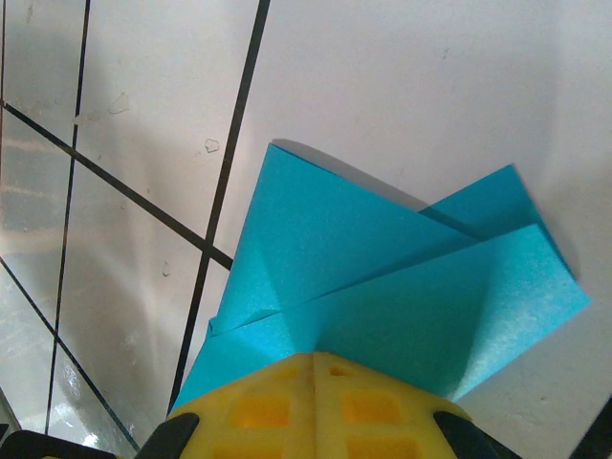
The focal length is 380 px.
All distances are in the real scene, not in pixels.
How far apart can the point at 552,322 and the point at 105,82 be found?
6.46 inches

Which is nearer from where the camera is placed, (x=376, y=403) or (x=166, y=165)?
(x=376, y=403)

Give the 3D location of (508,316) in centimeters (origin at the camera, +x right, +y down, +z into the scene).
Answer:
(3.5, 1.4, 6.5)

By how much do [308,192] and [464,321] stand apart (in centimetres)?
4.3

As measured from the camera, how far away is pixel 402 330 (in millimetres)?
76

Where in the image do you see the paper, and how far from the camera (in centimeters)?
(382, 277), 7.8 centimeters

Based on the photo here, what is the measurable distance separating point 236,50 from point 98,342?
5.54 inches

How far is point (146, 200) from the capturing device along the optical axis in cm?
13.6

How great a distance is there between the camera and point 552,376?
0.212 feet

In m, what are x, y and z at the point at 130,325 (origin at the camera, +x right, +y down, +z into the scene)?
(-0.070, 0.037, 0.151)

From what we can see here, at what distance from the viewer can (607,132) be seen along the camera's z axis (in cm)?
5.7

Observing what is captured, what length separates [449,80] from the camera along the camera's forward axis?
0.071m

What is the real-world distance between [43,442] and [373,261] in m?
0.139

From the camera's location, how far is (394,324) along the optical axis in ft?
0.253

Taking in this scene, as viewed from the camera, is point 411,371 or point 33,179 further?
point 33,179

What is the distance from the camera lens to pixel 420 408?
64 millimetres

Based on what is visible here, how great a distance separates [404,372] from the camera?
0.077m

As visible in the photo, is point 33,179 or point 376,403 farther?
point 33,179
